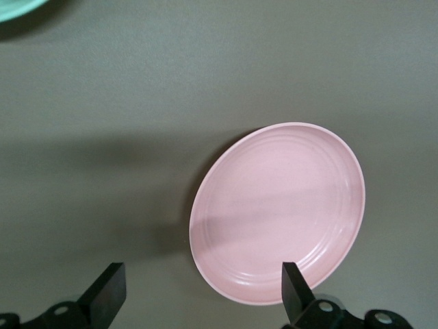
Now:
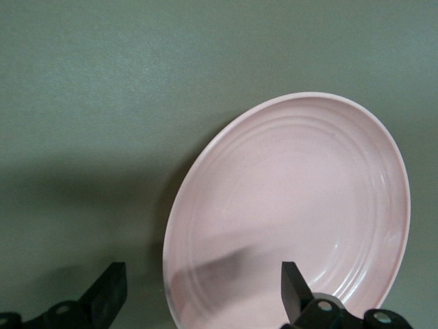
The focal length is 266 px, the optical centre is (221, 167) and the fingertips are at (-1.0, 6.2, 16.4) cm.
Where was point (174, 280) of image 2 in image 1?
[194, 226]
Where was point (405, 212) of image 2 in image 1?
[360, 208]
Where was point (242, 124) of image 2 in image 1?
[249, 139]
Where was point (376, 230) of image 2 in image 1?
[339, 218]
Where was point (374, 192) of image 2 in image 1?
[341, 191]
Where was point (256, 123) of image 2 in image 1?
[259, 137]
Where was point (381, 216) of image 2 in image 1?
[344, 209]
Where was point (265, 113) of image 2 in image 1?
[265, 133]
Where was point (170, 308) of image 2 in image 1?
[190, 242]
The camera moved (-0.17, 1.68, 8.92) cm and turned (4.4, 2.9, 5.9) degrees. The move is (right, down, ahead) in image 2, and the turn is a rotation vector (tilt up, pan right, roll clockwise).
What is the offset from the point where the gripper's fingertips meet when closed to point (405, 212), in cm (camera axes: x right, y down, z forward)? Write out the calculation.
Same point in image 1: (360, 208)
Lens distortion: small
Corrected for the turn = (360, 208) rotated by (-4.4, -2.9, -5.9) degrees = (349, 214)
Disparity in x = 349 - 405 = -56 px
Pixels from centre = 349 - 221 = 128 px
Depth = (focal length · move right - pixels from centre · move ahead) / disparity = (266 · (-0.17) - 128 · 8.92) / (-56) = (-45.22 - 1141.76) / (-56) = -1186.98 / (-56) = 21.2 cm
Right of the camera ≈ 14.9 cm
Down from the camera ≈ 3.7 cm
From the fingertips = (right, down, depth) - fingertips = (14.9, 3.7, 21.2) - (-1.0, 6.2, 16.4) = (15.9, -2.5, 4.8) cm
Is that point where the fingertips would close? no
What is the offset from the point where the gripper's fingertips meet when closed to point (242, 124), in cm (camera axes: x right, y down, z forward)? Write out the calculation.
Same point in image 1: (249, 139)
Lens distortion: small
Corrected for the turn = (249, 139) rotated by (-4.4, -2.9, -5.9) degrees = (233, 158)
Disparity in y = 158 - 124 = 34 px
Pixels from centre = 158 - 167 = -9 px
Depth = (focal length · move down - pixels from centre · move ahead) / disparity = (266 · 1.68 - (-9) · 8.92) / 34 = (446.88 - (-80.28)) / 34 = 527.16 / 34 = 15.5 cm
Right of the camera = (x - centre x) · depth / focal length = (242 - 221) · 15.5 / 266 = 1.2 cm
Down from the camera = (y - centre y) · depth / focal length = (124 - 167) · 15.5 / 266 = -2.5 cm
From the fingertips = (right, down, depth) - fingertips = (1.2, -2.5, 15.5) - (-1.0, 6.2, 16.4) = (2.2, -8.7, -0.9) cm
Is that point where the fingertips would close? no
